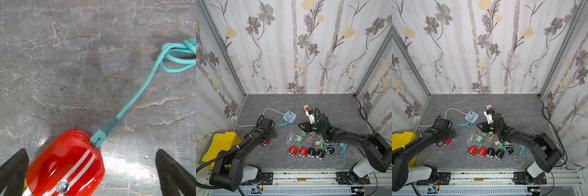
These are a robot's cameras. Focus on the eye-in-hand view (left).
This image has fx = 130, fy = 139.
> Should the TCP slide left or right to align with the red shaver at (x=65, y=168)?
Left.
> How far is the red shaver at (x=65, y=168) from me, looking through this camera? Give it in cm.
9.5 cm.
